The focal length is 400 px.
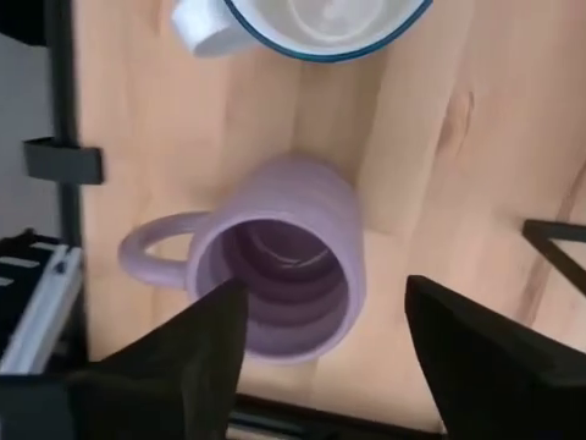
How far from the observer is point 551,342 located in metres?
0.067

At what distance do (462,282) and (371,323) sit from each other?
71 millimetres

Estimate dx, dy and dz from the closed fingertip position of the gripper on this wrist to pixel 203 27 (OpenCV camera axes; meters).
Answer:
(-0.044, -0.091, 0.038)

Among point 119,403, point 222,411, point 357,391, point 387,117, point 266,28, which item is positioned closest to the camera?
point 119,403

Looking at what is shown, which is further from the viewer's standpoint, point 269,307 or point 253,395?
point 253,395

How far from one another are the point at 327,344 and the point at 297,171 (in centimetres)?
9.3

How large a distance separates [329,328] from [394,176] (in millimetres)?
116

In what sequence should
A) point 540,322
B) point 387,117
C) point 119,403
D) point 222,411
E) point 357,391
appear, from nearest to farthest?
1. point 119,403
2. point 222,411
3. point 387,117
4. point 540,322
5. point 357,391

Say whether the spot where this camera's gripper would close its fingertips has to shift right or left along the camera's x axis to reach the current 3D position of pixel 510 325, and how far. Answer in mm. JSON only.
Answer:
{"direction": "right", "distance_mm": 31}

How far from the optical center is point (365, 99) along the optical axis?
0.241m

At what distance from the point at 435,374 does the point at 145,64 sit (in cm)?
24.8

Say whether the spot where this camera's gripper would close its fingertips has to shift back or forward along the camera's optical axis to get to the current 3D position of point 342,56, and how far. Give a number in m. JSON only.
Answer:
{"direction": "forward", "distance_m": 0.029}

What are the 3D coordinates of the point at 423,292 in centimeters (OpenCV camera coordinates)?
(3.1, 1.7, 9.3)

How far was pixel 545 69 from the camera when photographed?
22.3 cm

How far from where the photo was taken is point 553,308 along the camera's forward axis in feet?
0.888

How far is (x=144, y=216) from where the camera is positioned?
290mm

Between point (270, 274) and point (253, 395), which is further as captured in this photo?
point (253, 395)

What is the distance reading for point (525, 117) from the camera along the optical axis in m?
0.232

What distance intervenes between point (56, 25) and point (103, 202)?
4.71 inches

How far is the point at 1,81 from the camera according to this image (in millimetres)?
283

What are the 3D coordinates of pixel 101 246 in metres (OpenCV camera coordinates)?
(-0.148, 0.020, 0.304)

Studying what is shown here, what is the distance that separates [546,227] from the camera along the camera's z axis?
0.251 m

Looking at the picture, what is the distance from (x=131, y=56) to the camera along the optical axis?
0.252m

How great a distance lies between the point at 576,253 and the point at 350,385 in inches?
7.43

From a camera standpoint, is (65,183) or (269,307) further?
(65,183)

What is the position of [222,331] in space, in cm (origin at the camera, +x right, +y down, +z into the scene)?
(-1.4, 2.3, 7.9)

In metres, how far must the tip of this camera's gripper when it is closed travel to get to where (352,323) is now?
0.072
